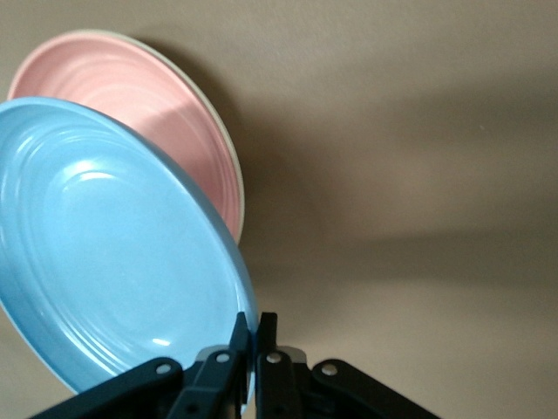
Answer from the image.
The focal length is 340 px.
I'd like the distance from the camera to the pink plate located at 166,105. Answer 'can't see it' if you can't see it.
23.9 cm
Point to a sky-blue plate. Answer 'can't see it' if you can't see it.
113,253
